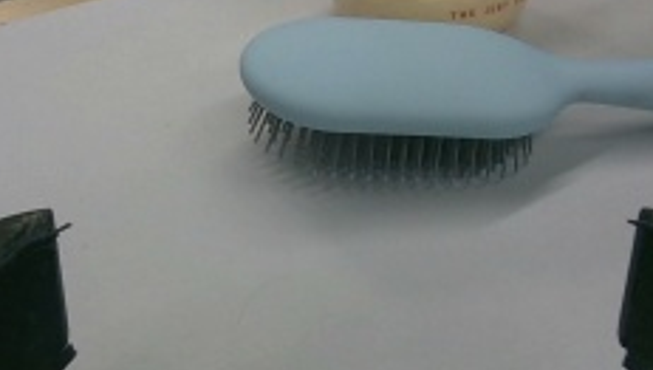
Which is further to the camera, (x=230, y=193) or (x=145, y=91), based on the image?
(x=145, y=91)

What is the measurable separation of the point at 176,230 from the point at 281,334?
0.06m

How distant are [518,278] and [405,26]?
0.11 meters

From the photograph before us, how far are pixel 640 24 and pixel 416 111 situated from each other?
0.20 m

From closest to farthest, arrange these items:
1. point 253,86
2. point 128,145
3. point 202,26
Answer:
point 253,86 → point 128,145 → point 202,26

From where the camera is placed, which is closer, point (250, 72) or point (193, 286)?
point (193, 286)

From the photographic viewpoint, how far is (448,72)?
0.22 m

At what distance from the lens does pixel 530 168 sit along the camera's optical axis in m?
0.24

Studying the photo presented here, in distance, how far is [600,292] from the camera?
7.63 inches

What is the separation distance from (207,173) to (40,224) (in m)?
0.16

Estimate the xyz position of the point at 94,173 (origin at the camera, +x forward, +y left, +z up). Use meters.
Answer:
(0.243, 0.094, 0.005)

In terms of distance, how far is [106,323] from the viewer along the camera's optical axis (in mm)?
184

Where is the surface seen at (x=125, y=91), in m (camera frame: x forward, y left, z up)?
(0.293, 0.098, 0.045)

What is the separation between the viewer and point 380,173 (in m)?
0.24

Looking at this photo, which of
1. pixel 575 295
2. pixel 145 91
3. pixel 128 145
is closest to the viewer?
pixel 575 295

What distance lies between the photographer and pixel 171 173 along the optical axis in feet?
0.80

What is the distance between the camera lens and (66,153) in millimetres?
253

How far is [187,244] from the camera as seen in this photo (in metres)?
0.21

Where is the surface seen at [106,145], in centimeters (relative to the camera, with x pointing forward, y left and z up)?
(25.8, 9.5, 1.7)

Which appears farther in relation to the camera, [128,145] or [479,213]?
[128,145]

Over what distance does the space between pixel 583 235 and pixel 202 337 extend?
0.432 ft

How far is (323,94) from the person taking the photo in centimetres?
21.0

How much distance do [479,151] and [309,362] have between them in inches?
4.70
